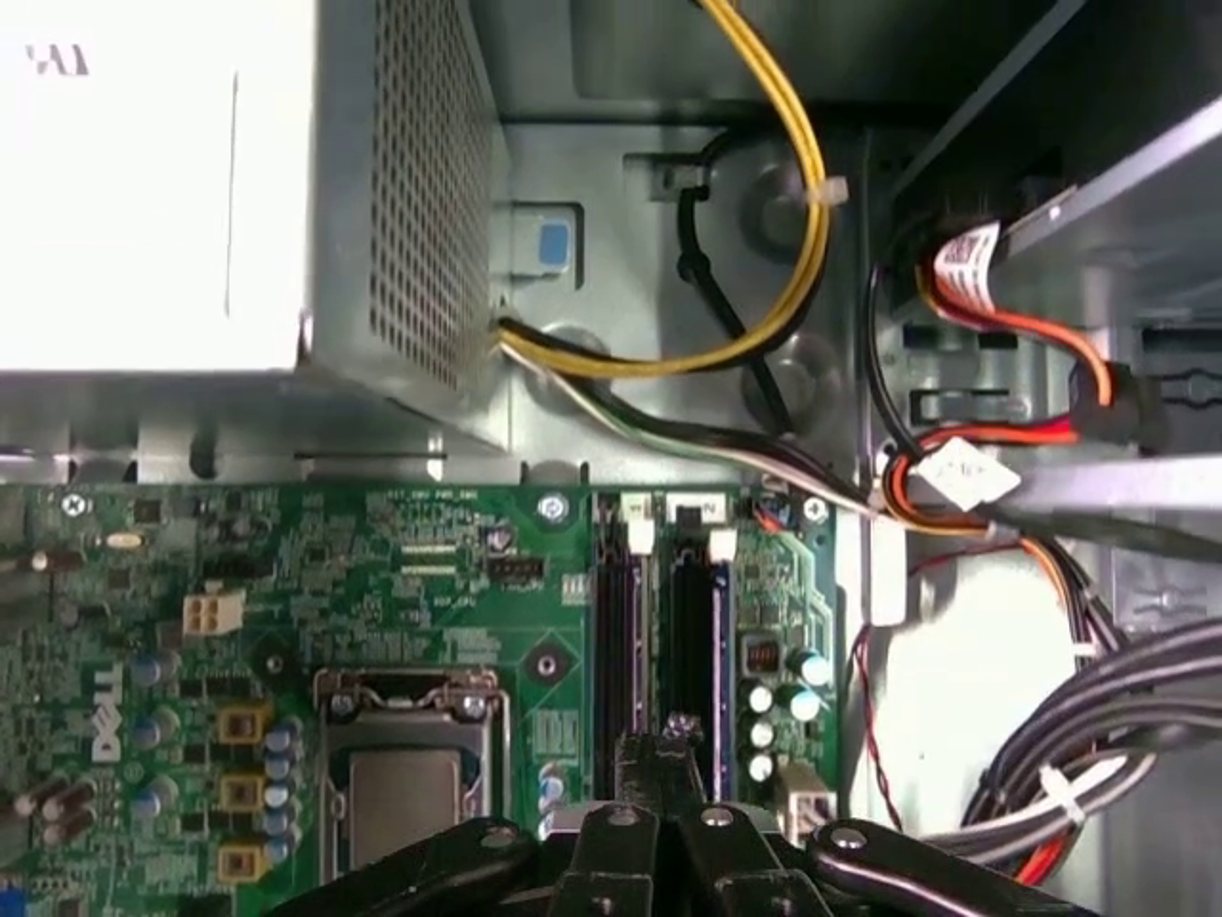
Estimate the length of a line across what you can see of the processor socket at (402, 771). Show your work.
Actual size: about 5.1 cm
Opposite edges: (319, 775), (507, 767)
Size in the image = sqrt((507 - 319)^2 + (775 - 767)^2) = 188 px
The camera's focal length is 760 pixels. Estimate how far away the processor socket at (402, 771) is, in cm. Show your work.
Distance from the camera = focal length * actual size / size in the image = 760 * 5.1 / 188 = 20.6 cm
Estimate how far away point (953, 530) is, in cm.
19.0
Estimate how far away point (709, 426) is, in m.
0.211
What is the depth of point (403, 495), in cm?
21.1
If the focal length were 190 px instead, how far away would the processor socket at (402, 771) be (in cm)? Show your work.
Distance from the camera = focal length * actual size / size in the image = 190 * 5.1 / 188 = 5.2 cm
